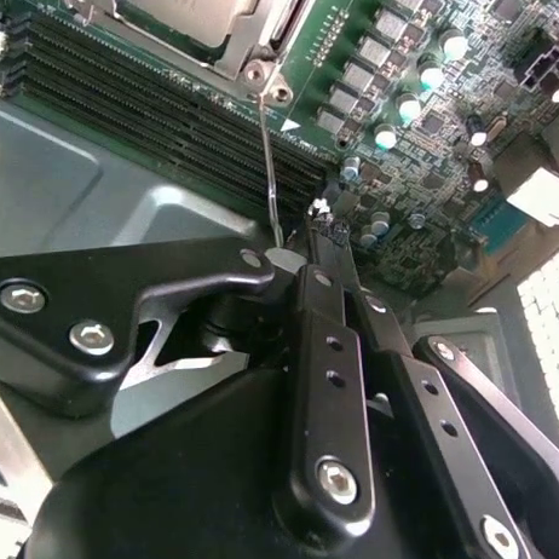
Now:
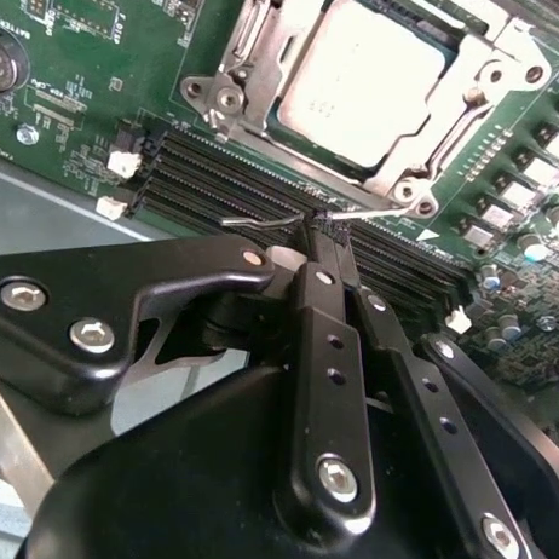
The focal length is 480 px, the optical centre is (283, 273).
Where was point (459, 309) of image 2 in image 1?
[321, 199]
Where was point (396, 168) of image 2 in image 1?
[240, 49]
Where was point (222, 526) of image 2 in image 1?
on the gripper
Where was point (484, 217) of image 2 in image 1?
[332, 102]
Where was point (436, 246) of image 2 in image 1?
[299, 137]
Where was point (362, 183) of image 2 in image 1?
[212, 65]
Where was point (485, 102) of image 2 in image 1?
out of view
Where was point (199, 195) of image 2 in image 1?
[73, 82]
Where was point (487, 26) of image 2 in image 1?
out of view
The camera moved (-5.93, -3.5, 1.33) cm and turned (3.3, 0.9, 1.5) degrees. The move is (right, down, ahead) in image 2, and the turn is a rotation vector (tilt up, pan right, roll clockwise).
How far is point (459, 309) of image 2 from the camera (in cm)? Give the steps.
Match in image 1: (321, 199)
Lens distortion: small
Corrected for the turn = (321, 199) rotated by (-3.3, -0.9, -1.5) degrees = (312, 226)
Parallax in x = 312 - 459 = -147 px
Pixels from centre = 312 - 283 = 29 px
Depth = (focal length * move right - pixels from centre * move ahead) / parallax = (480 * (-5.93) - 29 * 1.33) / (-147) = (-2846.4 - 38.57) / (-147) = -2884.97 / (-147) = 19.6 cm
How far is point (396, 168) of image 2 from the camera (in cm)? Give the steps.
Match in image 1: (240, 49)
Lens distortion: small
Corrected for the turn = (240, 49) rotated by (-3.3, -0.9, -1.5) degrees = (228, 83)
Parallax in x = 228 - 396 = -168 px
Pixels from centre = 228 - 283 = -55 px
Depth = (focal length * move right - pixels from centre * move ahead) / parallax = (480 * (-5.93) - (-55) * 1.33) / (-168) = (-2846.4 - (-73.15)) / (-168) = -2773.25 / (-168) = 16.5 cm
